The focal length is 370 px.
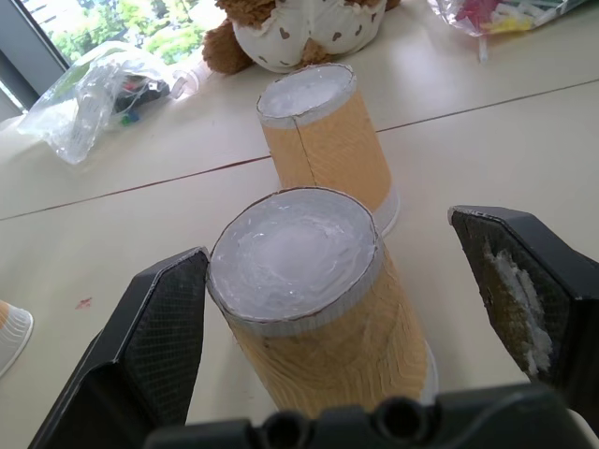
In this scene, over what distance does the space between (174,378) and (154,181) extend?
293mm

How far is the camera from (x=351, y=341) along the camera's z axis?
0.092 metres

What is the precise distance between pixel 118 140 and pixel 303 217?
40.9 centimetres

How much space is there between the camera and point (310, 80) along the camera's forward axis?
17.8cm

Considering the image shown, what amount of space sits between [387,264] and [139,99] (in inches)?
19.31

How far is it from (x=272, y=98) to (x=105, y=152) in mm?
324

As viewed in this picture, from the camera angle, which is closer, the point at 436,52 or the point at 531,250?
the point at 531,250

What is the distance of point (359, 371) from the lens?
0.317 ft

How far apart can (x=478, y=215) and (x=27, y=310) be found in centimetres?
28.2

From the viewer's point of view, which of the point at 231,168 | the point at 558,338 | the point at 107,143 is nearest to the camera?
the point at 558,338

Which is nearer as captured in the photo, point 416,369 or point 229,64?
point 416,369

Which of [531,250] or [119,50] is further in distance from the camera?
[119,50]

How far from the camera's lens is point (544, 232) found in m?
0.071

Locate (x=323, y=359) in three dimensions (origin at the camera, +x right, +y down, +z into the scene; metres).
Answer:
(0.007, 0.033, 0.090)

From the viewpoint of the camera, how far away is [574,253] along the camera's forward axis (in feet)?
0.212

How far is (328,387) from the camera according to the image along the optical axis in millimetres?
94

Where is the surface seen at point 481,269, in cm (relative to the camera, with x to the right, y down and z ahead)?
(4.4, 1.1, 8.6)

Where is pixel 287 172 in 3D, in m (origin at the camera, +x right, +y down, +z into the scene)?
(-0.003, -0.026, 0.184)

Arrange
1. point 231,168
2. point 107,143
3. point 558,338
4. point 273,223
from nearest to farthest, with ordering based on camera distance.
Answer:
point 558,338 → point 273,223 → point 231,168 → point 107,143

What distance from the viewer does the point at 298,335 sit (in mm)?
83

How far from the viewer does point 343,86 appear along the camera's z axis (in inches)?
6.40

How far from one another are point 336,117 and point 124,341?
130mm

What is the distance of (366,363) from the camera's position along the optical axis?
0.098 m
